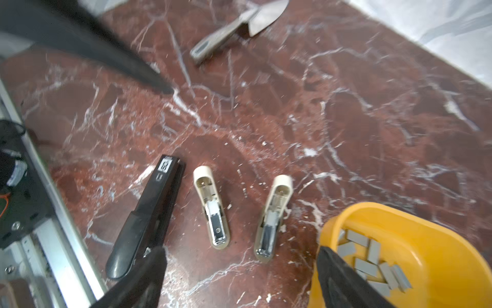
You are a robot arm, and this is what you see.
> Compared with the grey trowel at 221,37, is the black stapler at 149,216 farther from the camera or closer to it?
Closer
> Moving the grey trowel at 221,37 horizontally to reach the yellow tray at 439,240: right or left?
Right
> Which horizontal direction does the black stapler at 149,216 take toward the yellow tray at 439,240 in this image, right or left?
Right
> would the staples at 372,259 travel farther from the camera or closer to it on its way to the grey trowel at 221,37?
Farther
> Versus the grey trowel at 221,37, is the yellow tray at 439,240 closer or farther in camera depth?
Closer
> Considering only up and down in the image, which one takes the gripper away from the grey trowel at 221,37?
Down
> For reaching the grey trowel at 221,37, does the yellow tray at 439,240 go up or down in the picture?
Up
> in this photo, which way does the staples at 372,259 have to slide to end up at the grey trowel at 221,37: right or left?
Left
